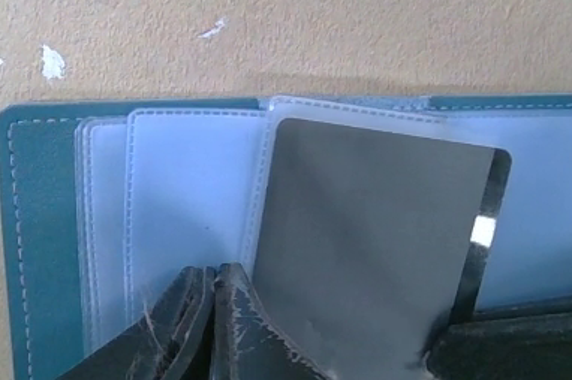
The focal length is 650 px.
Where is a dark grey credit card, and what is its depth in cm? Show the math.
Pixel: (384, 198)
Edge pixels: (257, 248), (478, 283)
Apparent size = sqrt((478 - 257)**2 + (283 - 248)**2) = 224 px
Real size ~ 5.5 cm
Distance = focal length * real size / apparent size = 650 * 5.5 / 224 = 16.0 cm
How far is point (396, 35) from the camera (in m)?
0.157
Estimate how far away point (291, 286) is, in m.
0.156
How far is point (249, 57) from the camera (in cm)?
15.0
